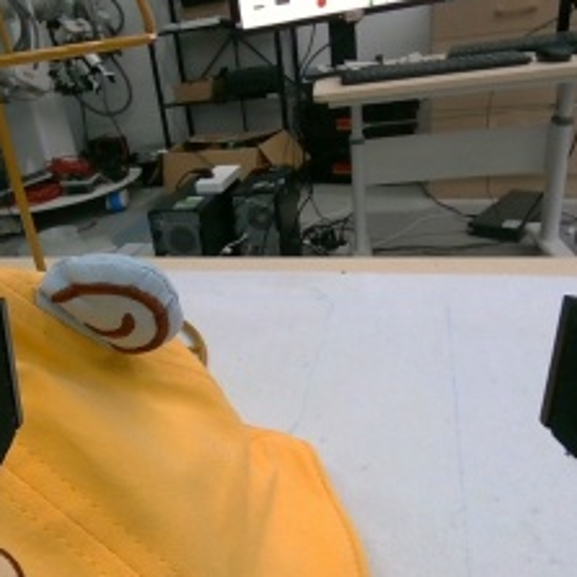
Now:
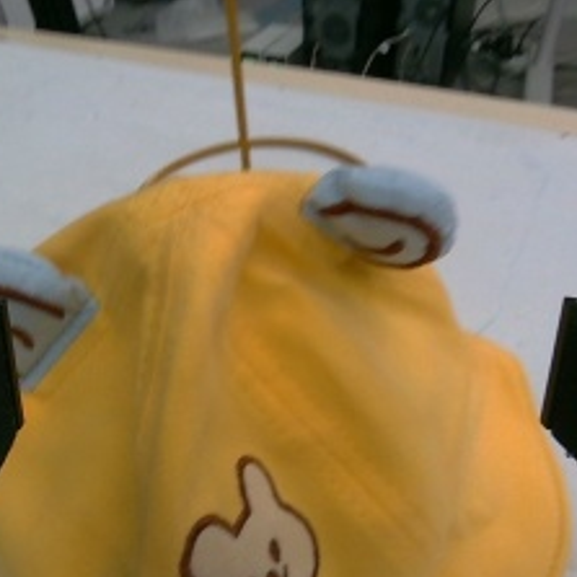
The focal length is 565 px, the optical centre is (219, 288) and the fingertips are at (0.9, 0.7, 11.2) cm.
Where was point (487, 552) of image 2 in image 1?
out of view
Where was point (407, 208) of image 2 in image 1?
[118, 279]
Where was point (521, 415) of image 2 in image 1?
[317, 493]
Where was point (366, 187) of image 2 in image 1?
[81, 267]
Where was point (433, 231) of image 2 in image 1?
[151, 301]
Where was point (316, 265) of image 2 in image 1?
[71, 360]
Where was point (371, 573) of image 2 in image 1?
out of view
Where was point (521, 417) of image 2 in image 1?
[317, 495]
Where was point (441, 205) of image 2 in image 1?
[150, 274]
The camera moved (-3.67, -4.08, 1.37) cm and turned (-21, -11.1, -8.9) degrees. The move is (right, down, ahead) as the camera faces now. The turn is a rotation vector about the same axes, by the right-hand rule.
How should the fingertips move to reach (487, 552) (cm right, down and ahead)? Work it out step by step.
Same point in image 1: out of view, so can't triangulate
Depth by eye ≈ 17.8 cm
Right of the camera = (x − centre x) × depth / focal length = (487 − 219) × 17.8 / 565 = 8.4 cm
Down from the camera = (y − centre y) × depth / focal length = (552 − 288) × 17.8 / 565 = 8.3 cm
Offset = (right, down, depth) − fingertips = (8.4, 8.3, 17.8) − (0.9, 0.7, 11.2) = (7.5, 7.6, 6.6) cm
Between the fingers? no
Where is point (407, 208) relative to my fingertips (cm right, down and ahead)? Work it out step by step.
Same point in image 1: (118, 279)
Lens distortion: small
Corrected for the turn = (118, 279) rotated by (21, 11.1, 8.9) degrees = (245, 55)
Shift in x = 245 − 407 = -162 px
Pixels from centre = 245 − 219 = 26 px
Depth = (focal length × move right − pixels from centre × move ahead) / shift = (565 × (-3.67) − 26 × 1.37) / (-162) = (-2073.55 − 35.62) / (-162) = -2109.17 / (-162) = 13.0 cm
Right of the camera = (x − centre x) × depth / focal length = (407 − 219) × 13.0 / 565 = 4.3 cm
Down from the camera = (y − centre y) × depth / focal length = (208 − 288) × 13.0 / 565 = -1.8 cm
Offset = (right, down, depth) − fingertips = (4.3, -1.8, 13.0) − (0.9, 0.7, 11.2) = (3.4, -2.5, 1.8) cm
Between the fingers? no
